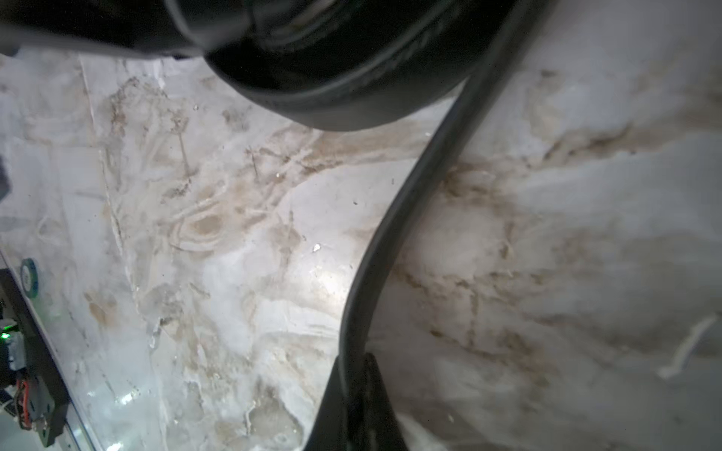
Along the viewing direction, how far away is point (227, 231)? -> about 133 millimetres
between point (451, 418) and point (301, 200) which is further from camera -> point (301, 200)
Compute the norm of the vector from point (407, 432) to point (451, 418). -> about 18 millimetres
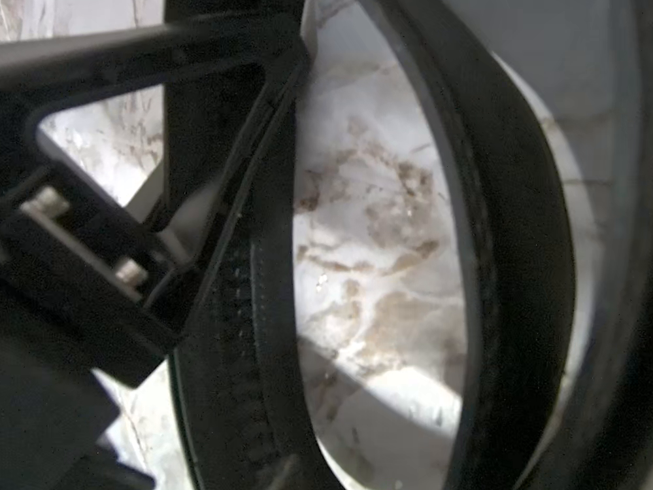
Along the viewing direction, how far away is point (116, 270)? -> about 99 millimetres
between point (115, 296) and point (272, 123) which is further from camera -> point (272, 123)
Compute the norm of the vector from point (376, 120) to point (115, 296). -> about 68 millimetres
